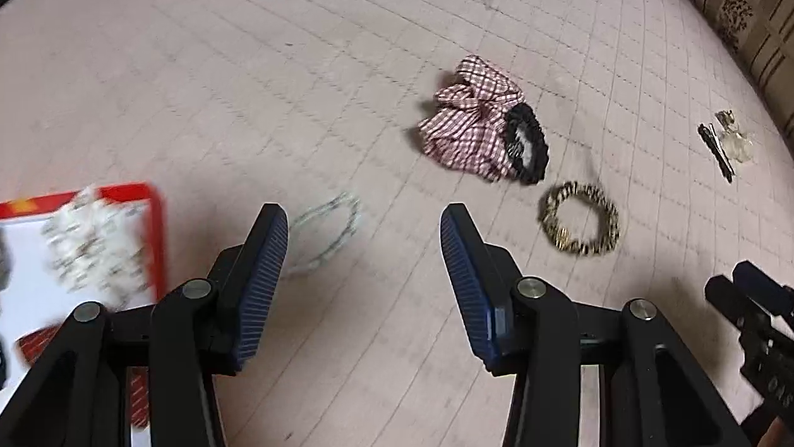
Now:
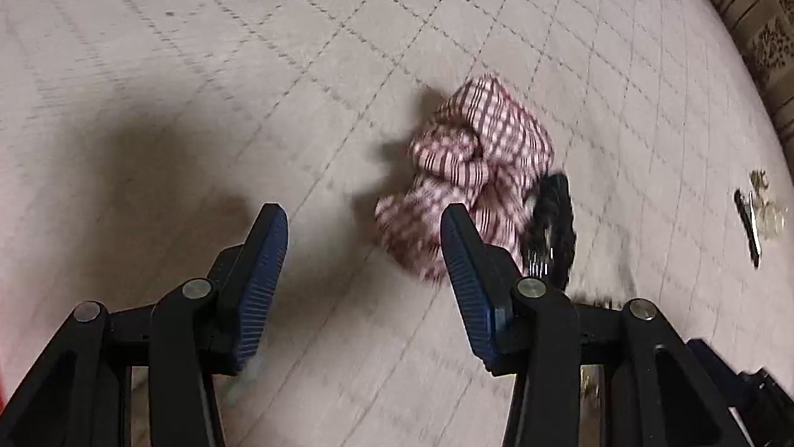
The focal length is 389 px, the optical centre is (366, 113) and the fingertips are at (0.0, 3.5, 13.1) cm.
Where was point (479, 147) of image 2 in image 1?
[471, 89]
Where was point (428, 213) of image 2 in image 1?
[446, 125]
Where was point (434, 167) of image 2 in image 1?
[447, 100]
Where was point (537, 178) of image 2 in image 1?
[510, 107]
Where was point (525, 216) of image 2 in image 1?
[503, 124]
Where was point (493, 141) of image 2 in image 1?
[478, 86]
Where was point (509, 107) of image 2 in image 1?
[488, 70]
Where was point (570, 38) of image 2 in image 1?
[541, 36]
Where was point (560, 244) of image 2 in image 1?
[536, 148]
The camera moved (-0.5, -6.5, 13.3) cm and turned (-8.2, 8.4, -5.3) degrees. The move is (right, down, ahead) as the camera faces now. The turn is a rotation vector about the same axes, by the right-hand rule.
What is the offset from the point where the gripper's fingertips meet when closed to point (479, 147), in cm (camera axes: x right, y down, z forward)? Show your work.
Same point in image 1: (471, 89)
Lens distortion: small
Without the rotation = (471, 89) rotated by (8.2, -8.4, 5.3) degrees = (417, 41)
Parallax in y = 41 - 147 = -106 px
Pixels from centre = 41 - 113 = -72 px
Depth = (focal length * move down - pixels from centre * move ahead) / parallax = (389 * (-6.5) - (-72) * 13.3) / (-106) = (-2528.5 - (-957.6)) / (-106) = -1570.9 / (-106) = 14.8 cm
Right of the camera = (x - centre x) * depth / focal length = (479 - 366) * 14.8 / 389 = 4.3 cm
Down from the camera = (y - centre y) * depth / focal length = (147 - 113) * 14.8 / 389 = 1.3 cm
Offset = (right, down, depth) - fingertips = (4.3, 1.3, 14.8) - (0.0, 3.5, 13.1) = (4.3, -2.2, 1.7) cm
Would closing now pinch that exact spot? no
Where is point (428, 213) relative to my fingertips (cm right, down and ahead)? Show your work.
Same point in image 1: (446, 125)
Lens distortion: small
Without the rotation = (446, 125) rotated by (8.2, -8.4, 5.3) degrees = (389, 74)
Parallax in y = 74 - 213 = -139 px
Pixels from centre = 74 - 113 = -39 px
Depth = (focal length * move down - pixels from centre * move ahead) / parallax = (389 * (-6.5) - (-39) * 13.3) / (-139) = (-2528.5 - (-518.7)) / (-139) = -2009.8 / (-139) = 14.5 cm
Right of the camera: about 2.4 cm
Down from the camera: about 3.9 cm
Offset = (right, down, depth) - fingertips = (2.4, 3.9, 14.5) - (0.0, 3.5, 13.1) = (2.4, 0.4, 1.4) cm
Would closing now pinch that exact spot? maybe
